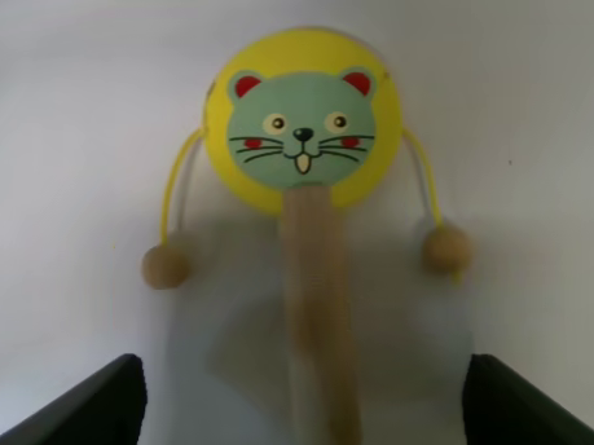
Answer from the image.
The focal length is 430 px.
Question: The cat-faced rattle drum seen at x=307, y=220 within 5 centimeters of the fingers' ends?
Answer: Yes.

